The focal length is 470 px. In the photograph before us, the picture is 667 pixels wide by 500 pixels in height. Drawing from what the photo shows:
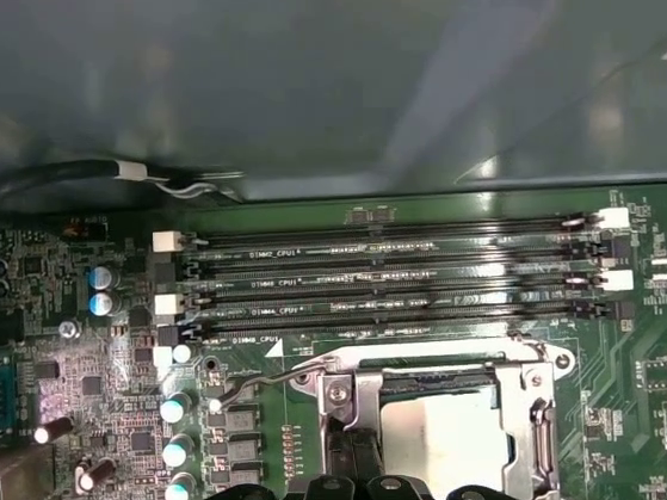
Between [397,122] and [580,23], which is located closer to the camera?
[580,23]

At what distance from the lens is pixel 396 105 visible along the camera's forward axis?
0.094 metres

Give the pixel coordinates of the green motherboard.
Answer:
[646,427]

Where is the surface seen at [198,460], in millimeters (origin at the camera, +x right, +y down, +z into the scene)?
(-49, 76, 167)

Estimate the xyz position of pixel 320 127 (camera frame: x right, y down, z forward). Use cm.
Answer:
(-0.3, -2.7, 10.6)

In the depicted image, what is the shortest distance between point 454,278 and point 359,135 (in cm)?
7.9

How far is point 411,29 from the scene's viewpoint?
0.216 ft

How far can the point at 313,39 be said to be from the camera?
0.223 feet

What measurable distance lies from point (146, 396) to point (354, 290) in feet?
0.278

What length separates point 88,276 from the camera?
0.527 ft

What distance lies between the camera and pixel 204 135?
0.355 feet

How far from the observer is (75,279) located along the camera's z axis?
6.64 inches

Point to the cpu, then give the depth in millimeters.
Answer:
(437, 434), 161 millimeters

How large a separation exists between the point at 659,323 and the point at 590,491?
0.067 meters

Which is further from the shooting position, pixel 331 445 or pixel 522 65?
pixel 331 445

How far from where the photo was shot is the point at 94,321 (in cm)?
16.8

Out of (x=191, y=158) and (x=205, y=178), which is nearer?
(x=191, y=158)

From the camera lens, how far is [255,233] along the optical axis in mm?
171

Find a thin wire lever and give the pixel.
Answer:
(263,380)

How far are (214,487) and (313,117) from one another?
137mm
